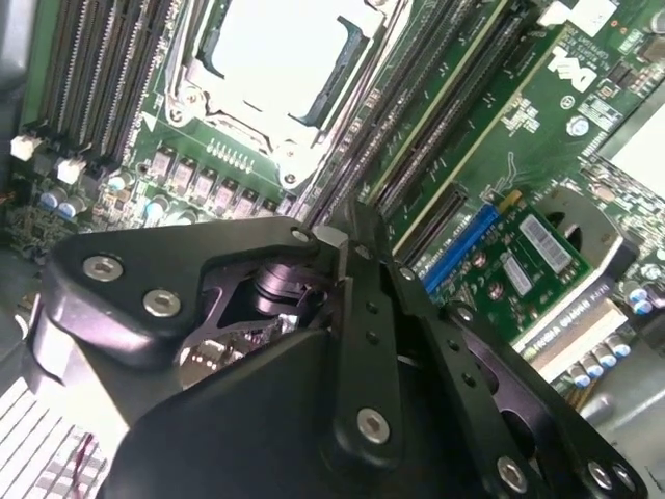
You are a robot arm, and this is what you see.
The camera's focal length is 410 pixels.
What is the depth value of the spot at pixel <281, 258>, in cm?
10.9 cm
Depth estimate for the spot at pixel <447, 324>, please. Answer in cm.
10.8 cm
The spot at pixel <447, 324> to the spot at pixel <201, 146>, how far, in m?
0.135 m
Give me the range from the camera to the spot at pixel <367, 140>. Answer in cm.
17.8 cm
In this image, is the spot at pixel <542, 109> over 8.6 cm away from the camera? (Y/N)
Y
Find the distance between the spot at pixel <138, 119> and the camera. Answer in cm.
18.1 cm
